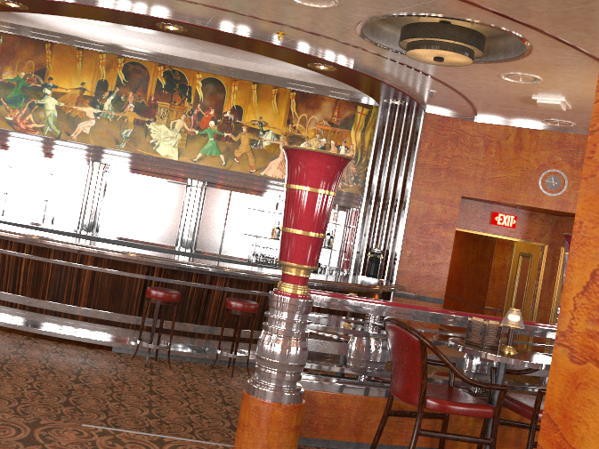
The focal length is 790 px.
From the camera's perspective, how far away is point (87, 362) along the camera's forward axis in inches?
291

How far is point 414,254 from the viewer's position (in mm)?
11539

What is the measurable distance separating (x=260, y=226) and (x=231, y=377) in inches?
156

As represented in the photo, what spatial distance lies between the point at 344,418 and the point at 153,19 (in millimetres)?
5347

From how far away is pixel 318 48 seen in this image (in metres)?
8.78

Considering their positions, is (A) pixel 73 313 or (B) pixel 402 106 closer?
(A) pixel 73 313

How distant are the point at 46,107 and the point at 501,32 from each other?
6308mm

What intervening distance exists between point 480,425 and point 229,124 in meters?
7.15

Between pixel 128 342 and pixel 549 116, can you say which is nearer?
pixel 128 342

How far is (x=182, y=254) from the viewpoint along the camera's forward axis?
11.0 m

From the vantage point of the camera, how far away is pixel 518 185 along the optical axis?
11424 mm

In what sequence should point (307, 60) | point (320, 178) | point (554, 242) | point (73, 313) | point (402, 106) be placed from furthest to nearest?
1. point (554, 242)
2. point (402, 106)
3. point (307, 60)
4. point (73, 313)
5. point (320, 178)

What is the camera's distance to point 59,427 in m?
3.99

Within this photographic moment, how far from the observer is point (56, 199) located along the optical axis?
436 inches

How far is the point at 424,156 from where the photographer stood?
37.8ft

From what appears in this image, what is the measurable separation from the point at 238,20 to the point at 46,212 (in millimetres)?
4617

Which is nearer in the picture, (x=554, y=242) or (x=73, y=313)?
(x=73, y=313)

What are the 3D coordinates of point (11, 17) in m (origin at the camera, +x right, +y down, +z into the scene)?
(-4.00, -2.87, 10.63)

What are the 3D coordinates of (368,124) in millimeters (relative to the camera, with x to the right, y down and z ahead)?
(1005, -1471, 11654)

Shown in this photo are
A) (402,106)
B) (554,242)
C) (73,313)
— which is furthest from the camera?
(554,242)

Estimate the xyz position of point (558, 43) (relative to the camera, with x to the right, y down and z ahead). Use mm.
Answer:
(2281, -1605, 7055)

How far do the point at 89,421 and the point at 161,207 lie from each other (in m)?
6.06

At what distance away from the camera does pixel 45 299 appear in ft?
26.8
